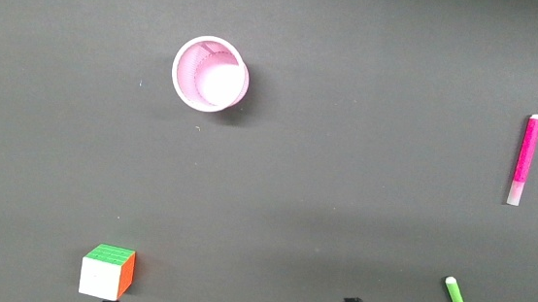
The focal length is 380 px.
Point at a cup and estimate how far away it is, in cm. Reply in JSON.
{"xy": [210, 71], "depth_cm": 55.4}
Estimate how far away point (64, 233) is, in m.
0.624
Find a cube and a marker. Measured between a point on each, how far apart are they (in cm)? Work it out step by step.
Cube: at (106, 275), depth ≈ 56.7 cm
Marker: at (533, 128), depth ≈ 53.2 cm
Offset across the image ≈ 66.0 cm
Depth offset = 56.7 - 53.2 = 3.5 cm
Straight-line distance = √(offset across the image² + depth offset²) = √(66.0² + 3.5²) = 66.1 cm
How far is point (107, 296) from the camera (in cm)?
57.4
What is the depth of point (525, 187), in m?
0.555
